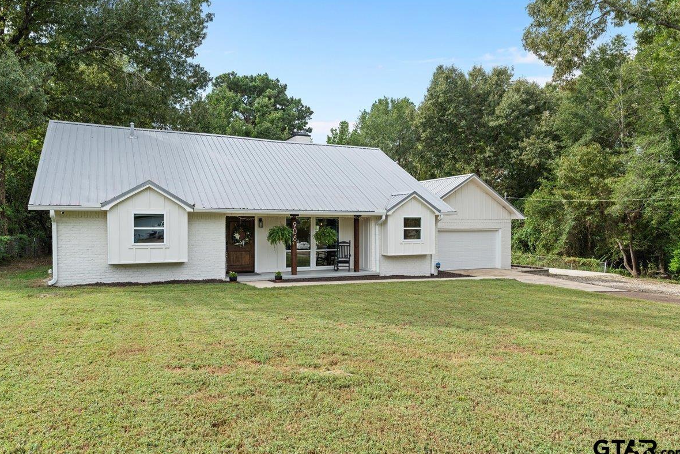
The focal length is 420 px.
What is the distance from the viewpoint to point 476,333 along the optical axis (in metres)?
6.81

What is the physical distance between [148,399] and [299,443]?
5.67 ft

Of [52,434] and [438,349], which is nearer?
[52,434]

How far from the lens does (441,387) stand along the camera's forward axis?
4528 mm

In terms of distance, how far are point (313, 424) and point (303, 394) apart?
63 centimetres

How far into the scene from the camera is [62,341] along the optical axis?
19.9 feet

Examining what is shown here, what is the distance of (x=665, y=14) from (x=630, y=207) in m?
10.5

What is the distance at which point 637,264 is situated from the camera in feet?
77.2

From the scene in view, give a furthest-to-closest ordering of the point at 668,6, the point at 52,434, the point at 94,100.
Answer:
the point at 94,100 > the point at 668,6 > the point at 52,434

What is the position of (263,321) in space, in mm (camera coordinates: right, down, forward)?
(-1360, 1662, 7505)

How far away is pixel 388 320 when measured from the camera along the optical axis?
7.74 m

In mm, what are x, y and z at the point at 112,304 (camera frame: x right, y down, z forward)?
(-4696, 1608, 8763)

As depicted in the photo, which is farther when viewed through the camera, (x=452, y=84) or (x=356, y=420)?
(x=452, y=84)

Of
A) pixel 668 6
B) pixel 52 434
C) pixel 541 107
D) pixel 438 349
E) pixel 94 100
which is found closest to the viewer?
pixel 52 434

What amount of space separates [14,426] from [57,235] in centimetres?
935

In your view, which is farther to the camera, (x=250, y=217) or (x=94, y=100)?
(x=94, y=100)

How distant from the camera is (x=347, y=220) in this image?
52.4 feet

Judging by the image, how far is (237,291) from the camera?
10992 mm

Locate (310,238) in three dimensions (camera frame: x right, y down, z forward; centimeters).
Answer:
(-108, 43, 1572)

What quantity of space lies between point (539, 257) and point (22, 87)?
25233 mm

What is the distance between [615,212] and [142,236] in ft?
68.9

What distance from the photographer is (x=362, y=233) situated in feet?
53.5

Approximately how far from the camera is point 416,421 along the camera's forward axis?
3784mm
